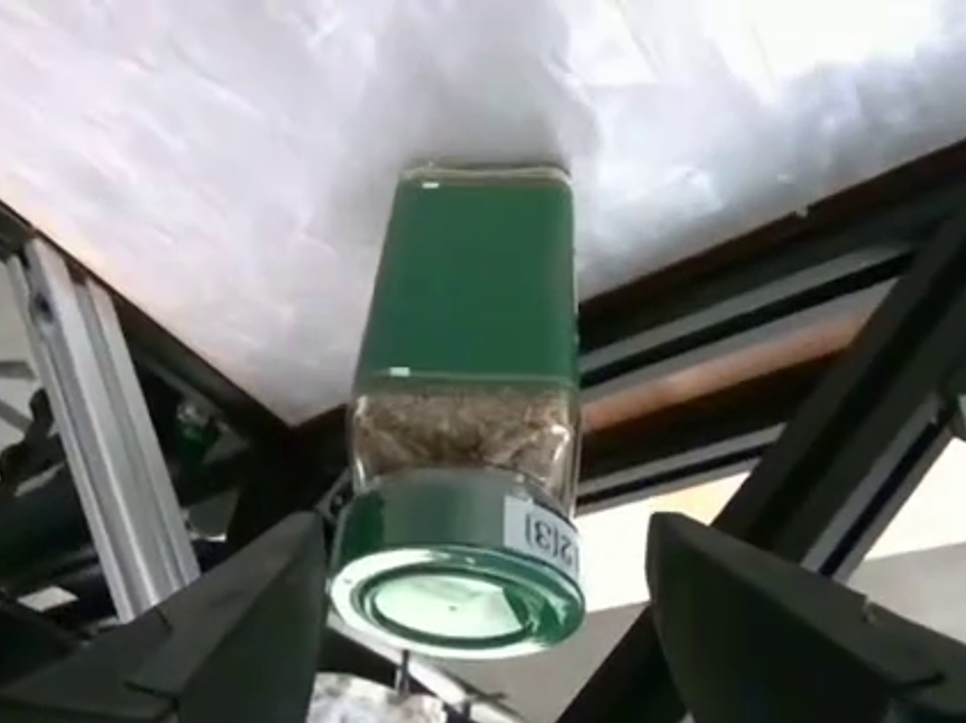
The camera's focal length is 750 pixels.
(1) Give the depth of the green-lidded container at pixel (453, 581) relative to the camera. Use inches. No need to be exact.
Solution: ~5 in.
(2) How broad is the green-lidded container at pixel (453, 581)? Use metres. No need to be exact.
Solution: ~0.04 m.
